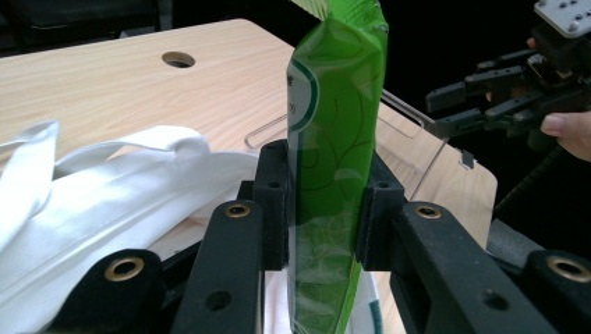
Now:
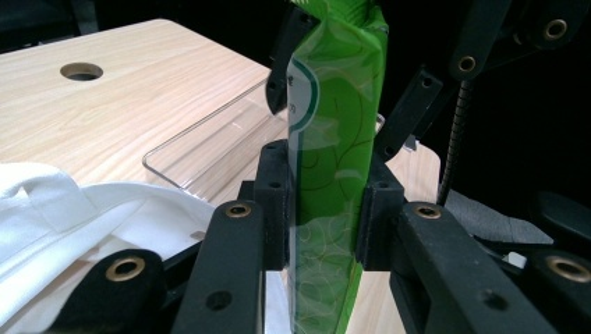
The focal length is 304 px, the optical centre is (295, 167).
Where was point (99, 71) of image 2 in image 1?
[191, 61]
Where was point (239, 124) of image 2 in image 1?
hidden
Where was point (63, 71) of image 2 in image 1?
[164, 58]
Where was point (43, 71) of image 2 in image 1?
[149, 56]
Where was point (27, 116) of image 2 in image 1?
[138, 92]
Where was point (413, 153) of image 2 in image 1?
[470, 171]
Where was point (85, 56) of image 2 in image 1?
[181, 46]
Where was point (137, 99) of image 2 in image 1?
[223, 88]
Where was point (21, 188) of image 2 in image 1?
[175, 146]
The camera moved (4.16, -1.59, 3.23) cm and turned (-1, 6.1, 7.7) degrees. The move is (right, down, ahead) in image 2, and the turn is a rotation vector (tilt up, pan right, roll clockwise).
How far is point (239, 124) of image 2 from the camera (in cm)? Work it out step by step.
Match in image 1: hidden, so can't triangulate
Estimated depth ≈ 43.0 cm
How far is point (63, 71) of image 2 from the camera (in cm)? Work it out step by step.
Match in image 1: (164, 58)
Lens distortion: small
Corrected for the turn = (164, 58) rotated by (1, -6.1, -7.7) degrees = (108, 68)
Disparity in x = 108 − 63 = 45 px
Pixels from centre = 108 − 295 = -187 px
Depth = (focal length × move right − pixels from centre × move ahead) ÷ disparity = (304 × 4.16 − (-187) × 3.23) ÷ 45 = (1264.64 − (-604.01)) ÷ 45 = 1868.65 ÷ 45 = 41.5 cm
